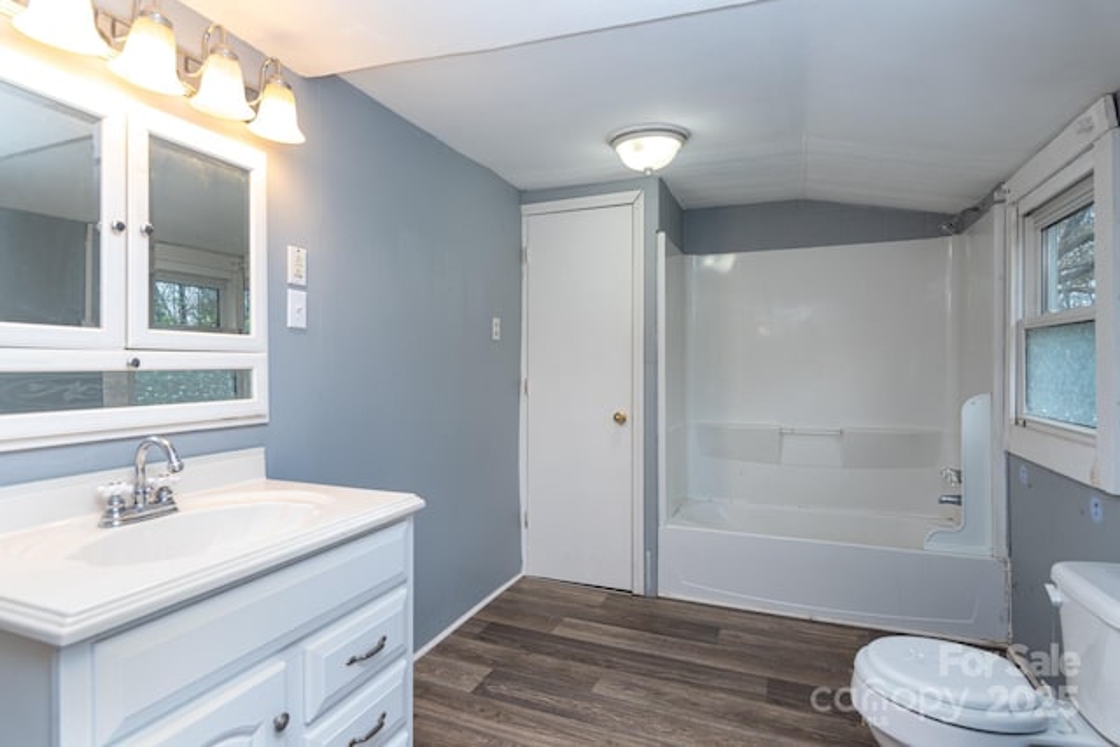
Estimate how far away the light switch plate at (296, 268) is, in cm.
177.3
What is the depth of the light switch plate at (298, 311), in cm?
177.7
